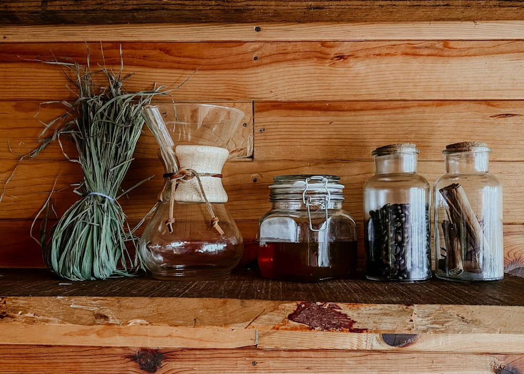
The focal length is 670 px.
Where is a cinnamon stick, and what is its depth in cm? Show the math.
Location: (466, 224)
Opposite edges: (450, 184), (481, 271)
Apparent span = sqrt((481 - 450)^2 + (271 - 184)^2) = 92 px
True span ≈ 11.5 cm
Distance = focal length * true span / apparent span = 670 * 11.5 / 92 = 83.8 cm
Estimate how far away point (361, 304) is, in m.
0.729
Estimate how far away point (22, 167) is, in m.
1.001
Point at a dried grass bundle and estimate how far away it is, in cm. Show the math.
Location: (102, 175)
Opposite edges: (86, 278), (121, 51)
Apparent span = sqrt((121 - 86)^2 + (278 - 51)^2) = 230 px
True span ≈ 30.6 cm
Distance = focal length * true span / apparent span = 670 * 30.6 / 230 = 89.1 cm
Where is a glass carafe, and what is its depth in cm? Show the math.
Location: (192, 194)
Opposite edges: (190, 278), (194, 104)
Apparent span = sqrt((194 - 190)^2 + (278 - 104)^2) = 174 px
True span ≈ 22.3 cm
Distance = focal length * true span / apparent span = 670 * 22.3 / 174 = 85.9 cm
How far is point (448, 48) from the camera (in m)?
0.993
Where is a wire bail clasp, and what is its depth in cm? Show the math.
Location: (309, 199)
Opposite edges: (315, 175), (318, 230)
Apparent span = sqrt((318 - 315)^2 + (230 - 175)^2) = 55 px
True span ≈ 7.0 cm
Distance = focal length * true span / apparent span = 670 * 7.0 / 55 = 85.3 cm
